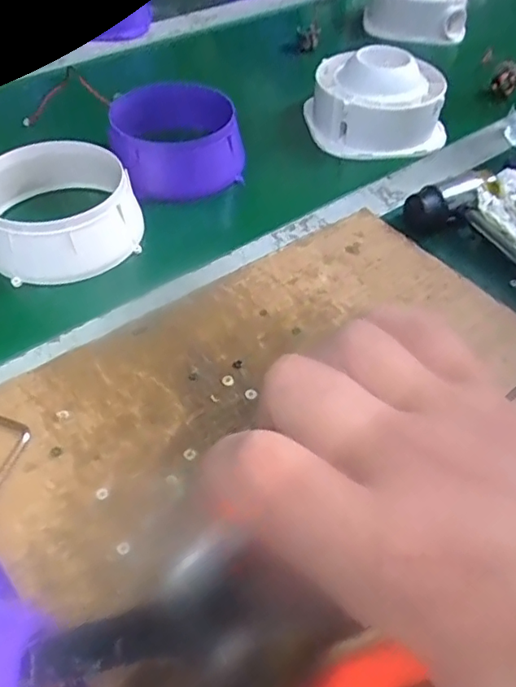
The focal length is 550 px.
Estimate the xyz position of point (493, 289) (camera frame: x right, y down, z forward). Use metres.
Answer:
(0.186, -0.043, 0.432)

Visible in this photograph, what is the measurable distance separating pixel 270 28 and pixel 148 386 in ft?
1.92

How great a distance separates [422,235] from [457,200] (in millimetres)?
39

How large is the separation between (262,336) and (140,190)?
204 mm

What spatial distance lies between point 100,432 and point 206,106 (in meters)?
0.33

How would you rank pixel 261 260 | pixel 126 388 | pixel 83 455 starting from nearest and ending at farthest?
pixel 83 455 → pixel 126 388 → pixel 261 260

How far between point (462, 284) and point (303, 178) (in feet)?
1.46

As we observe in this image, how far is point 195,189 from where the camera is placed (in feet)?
1.67

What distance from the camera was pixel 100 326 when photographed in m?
0.38

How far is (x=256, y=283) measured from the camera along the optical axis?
1.325ft

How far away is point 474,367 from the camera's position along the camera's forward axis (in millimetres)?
363

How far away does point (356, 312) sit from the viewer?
38.9cm

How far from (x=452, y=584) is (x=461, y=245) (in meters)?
0.38

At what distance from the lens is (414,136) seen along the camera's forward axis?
0.58 m

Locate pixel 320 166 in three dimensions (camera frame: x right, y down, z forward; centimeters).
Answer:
(8.7, -24.8, 76.8)

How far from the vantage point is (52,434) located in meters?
0.31

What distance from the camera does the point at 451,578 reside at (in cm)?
12.2

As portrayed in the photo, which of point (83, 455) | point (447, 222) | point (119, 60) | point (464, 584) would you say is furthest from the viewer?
point (119, 60)

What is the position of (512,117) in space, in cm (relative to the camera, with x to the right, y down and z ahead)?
(25.9, -23.1, 55.9)

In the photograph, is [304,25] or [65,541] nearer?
[65,541]

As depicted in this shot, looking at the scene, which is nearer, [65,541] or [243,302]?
[65,541]

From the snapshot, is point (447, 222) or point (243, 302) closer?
point (243, 302)

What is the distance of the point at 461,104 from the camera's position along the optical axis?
766mm
